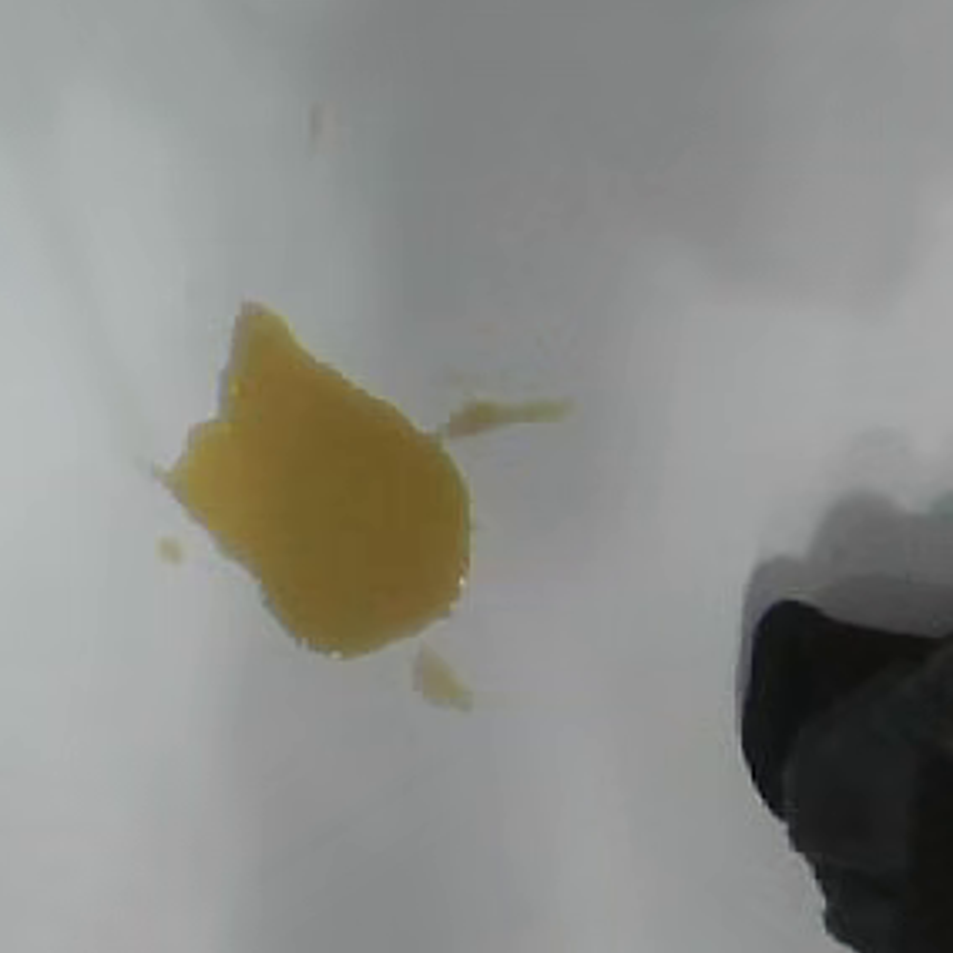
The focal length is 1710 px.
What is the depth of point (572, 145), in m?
0.25
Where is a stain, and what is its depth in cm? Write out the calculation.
Pixel: (310, 478)
Edge pixels: (213, 421), (451, 602)
Size in the image = √((451 - 213)² + (602 - 421)²) = 299 px
Physical size ≈ 5.1 cm
Distance from the camera = focal length · physical size / size in the image = 1710 · 5.1 / 299 = 29.2 cm
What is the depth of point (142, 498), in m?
0.31
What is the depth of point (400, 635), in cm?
28.6
